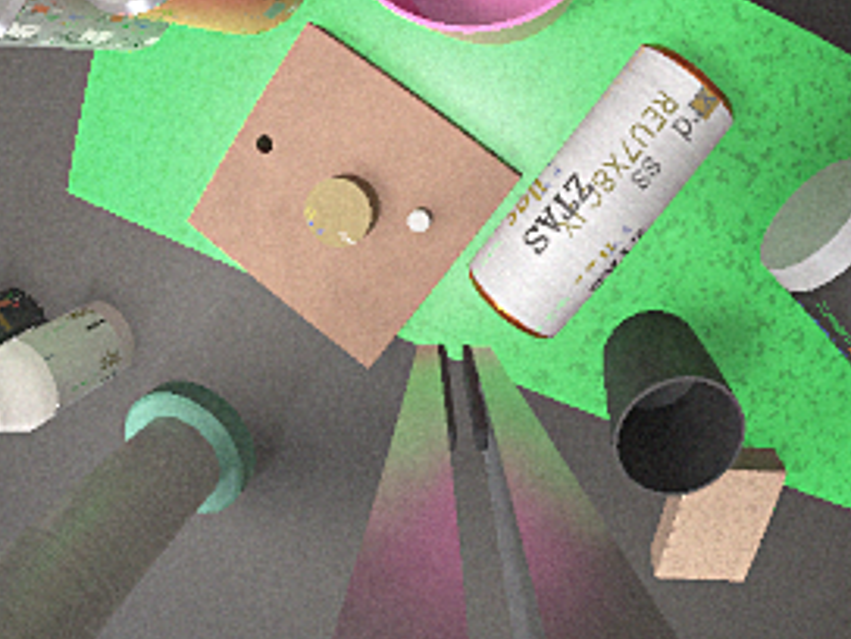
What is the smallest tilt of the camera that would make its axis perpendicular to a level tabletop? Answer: Roughly 22 deg
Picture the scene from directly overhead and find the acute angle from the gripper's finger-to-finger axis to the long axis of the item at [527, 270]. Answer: Roughly 55 deg
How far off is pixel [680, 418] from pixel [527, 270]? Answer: Roughly 116 mm
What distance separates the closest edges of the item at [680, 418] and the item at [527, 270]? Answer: Roughly 27 mm
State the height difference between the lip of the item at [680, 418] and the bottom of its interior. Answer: Roughly 77 mm
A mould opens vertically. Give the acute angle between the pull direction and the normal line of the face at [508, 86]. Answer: Roughly 0 deg
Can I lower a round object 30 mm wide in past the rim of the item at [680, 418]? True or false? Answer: True
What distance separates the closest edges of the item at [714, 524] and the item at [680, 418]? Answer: Roughly 28 mm
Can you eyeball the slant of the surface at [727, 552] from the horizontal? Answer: Roughly 0 deg
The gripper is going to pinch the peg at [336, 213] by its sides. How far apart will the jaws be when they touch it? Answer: Roughly 33 mm
